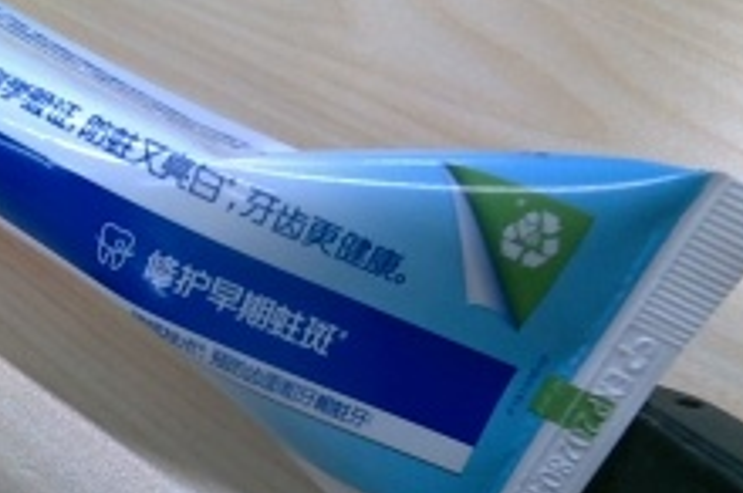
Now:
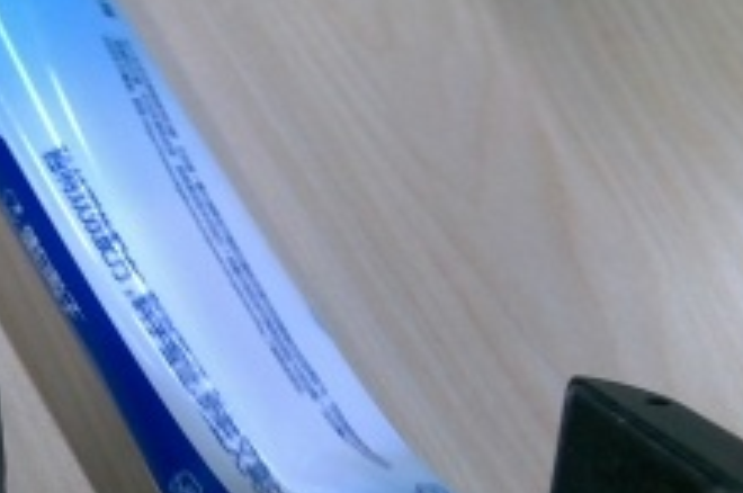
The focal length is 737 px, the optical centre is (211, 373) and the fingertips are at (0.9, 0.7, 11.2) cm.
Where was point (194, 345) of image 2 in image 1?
[54, 90]
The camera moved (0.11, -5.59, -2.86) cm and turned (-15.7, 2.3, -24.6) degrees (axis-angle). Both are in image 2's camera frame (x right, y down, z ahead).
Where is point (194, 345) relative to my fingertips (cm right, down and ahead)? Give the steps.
Match in image 1: (54, 90)
Lens distortion: small
Without the rotation = (54, 90) rotated by (15.7, -2.3, 24.6) degrees = (198, -231)
Disparity in y = -231 - 345 = -576 px
Pixels from centre = -231 - 373 = -604 px
Depth = (focal length · move down - pixels from centre · move ahead) / disparity = (737 · (-5.59) - (-604) · (-2.86)) / (-576) = (-4119.83 - 1727.44) / (-576) = -5847.27 / (-576) = 10.2 cm
Right of the camera = (x - centre x) · depth / focal length = (194 - 211) · 10.2 / 737 = -0.2 cm
Down from the camera = (y - centre y) · depth / focal length = (345 - 373) · 10.2 / 737 = -0.4 cm
Offset = (right, down, depth) - fingertips = (-0.2, -0.4, 10.2) - (0.9, 0.7, 11.2) = (-1.1, -1.1, -1.0) cm
Between the fingers? maybe
